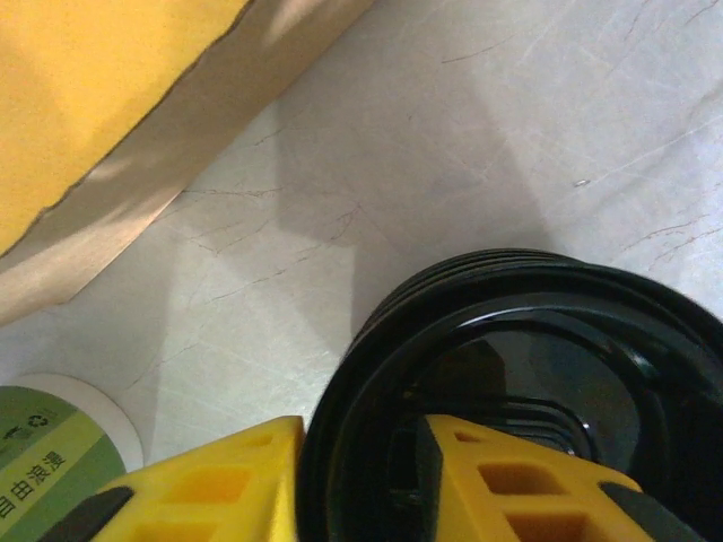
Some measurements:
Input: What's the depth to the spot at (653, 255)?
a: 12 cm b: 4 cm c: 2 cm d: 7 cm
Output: a
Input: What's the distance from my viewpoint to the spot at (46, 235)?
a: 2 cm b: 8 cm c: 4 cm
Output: b
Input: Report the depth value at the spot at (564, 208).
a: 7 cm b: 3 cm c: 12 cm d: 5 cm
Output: c
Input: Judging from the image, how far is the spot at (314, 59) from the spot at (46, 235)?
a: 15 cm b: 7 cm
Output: b
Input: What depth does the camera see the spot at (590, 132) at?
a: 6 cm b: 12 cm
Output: b
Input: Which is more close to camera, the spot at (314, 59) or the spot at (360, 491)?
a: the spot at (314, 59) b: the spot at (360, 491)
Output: b
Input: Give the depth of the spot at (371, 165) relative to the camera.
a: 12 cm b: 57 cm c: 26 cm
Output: a
